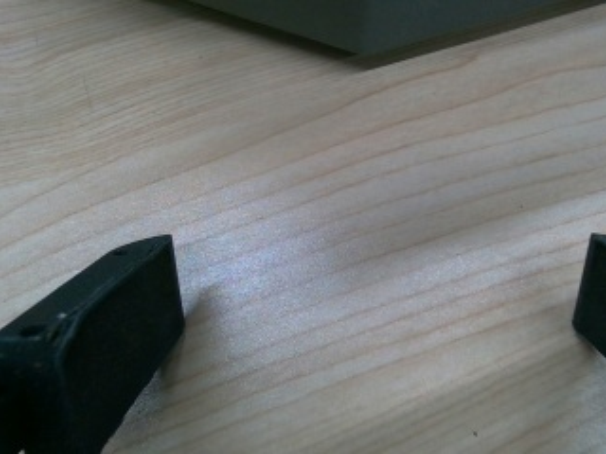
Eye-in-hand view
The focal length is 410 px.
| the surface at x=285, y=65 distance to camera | 17.2 centimetres |
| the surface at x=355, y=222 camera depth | 13.7 centimetres |
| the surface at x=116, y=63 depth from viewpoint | 18.0 centimetres |
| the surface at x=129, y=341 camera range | 7.7 centimetres |
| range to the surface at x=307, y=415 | 11.3 centimetres |
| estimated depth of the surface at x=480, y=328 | 11.8 centimetres |
